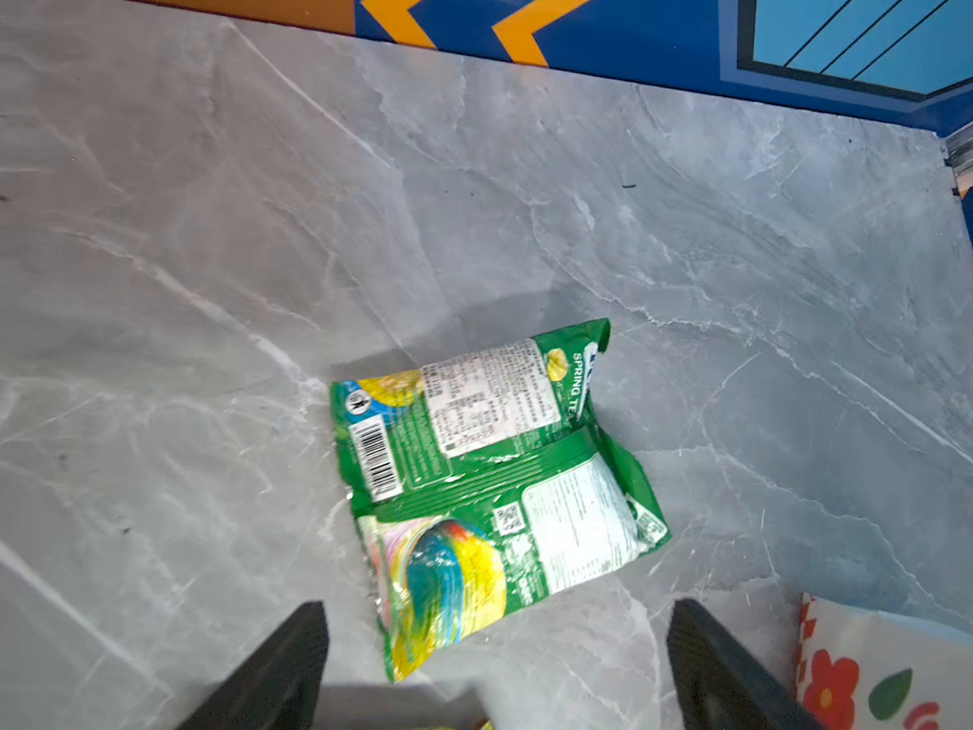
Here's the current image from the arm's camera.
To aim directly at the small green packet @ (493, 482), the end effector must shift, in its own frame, down.
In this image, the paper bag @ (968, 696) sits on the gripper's right.
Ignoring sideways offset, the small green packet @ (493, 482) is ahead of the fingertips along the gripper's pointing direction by 10.2 cm.
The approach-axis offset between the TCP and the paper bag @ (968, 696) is 3.5 cm.
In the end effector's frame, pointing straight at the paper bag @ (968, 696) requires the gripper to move down.
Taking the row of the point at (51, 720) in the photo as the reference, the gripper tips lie above it.
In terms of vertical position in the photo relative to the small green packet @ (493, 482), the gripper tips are further down.
